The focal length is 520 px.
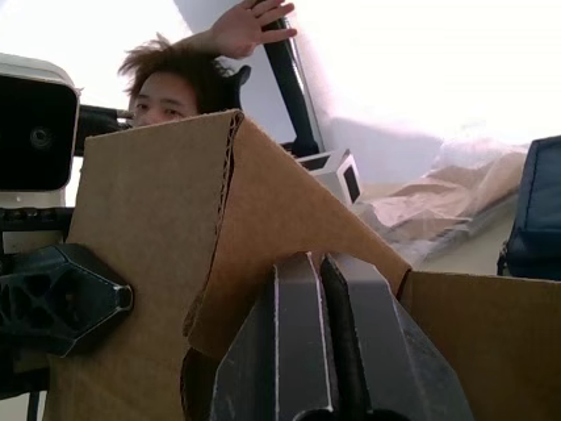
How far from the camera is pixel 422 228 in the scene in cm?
54.9

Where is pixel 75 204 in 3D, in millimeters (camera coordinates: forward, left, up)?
(154, 62, 2)

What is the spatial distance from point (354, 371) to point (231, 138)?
0.155 feet

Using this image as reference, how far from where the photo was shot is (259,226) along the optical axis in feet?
0.33

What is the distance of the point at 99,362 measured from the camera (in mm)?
124

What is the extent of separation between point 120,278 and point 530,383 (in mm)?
89

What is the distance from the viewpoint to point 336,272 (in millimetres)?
91

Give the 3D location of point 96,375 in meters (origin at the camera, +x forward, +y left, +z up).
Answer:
(0.125, 0.046, -0.041)

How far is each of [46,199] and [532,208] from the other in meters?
0.41

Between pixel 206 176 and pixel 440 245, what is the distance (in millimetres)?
473

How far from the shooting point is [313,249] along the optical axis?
112mm

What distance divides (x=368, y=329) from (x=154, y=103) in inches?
38.91

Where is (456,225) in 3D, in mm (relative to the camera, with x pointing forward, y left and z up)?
(538, -184, -16)

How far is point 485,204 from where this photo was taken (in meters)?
0.55

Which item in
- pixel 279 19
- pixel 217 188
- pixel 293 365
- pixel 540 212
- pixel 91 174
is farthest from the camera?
pixel 279 19

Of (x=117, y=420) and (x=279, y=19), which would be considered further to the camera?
(x=279, y=19)

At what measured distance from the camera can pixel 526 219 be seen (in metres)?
0.44

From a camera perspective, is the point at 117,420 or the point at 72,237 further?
the point at 72,237

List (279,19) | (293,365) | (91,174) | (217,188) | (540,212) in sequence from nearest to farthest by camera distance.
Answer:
1. (293,365)
2. (217,188)
3. (91,174)
4. (540,212)
5. (279,19)

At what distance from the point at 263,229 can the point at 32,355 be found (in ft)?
0.37

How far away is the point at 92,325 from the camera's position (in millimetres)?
118

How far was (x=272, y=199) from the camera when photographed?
102 mm

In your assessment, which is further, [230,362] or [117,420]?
[117,420]
